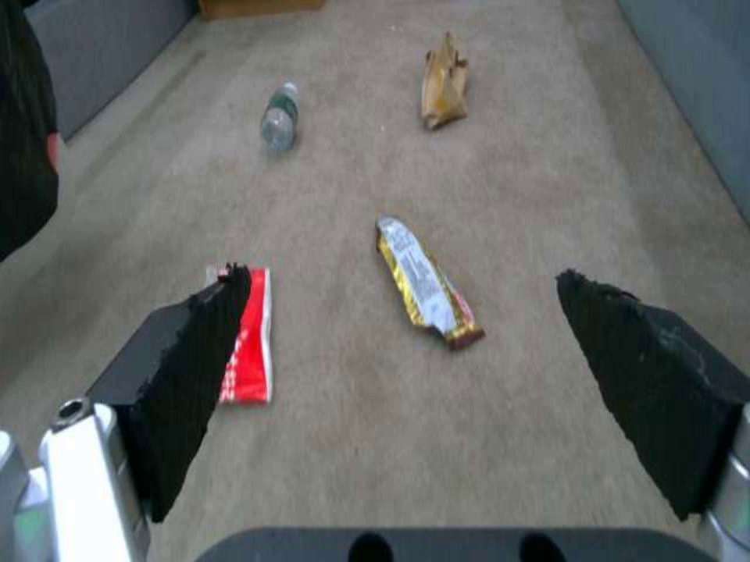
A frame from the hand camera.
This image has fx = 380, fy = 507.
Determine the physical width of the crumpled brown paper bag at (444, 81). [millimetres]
92 mm
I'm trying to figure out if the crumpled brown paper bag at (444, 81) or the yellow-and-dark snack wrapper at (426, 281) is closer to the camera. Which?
The yellow-and-dark snack wrapper
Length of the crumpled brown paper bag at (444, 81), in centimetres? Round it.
16 cm
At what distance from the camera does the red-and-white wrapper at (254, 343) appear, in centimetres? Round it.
44 cm
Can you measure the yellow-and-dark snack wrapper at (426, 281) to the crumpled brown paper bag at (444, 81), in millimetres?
357 mm
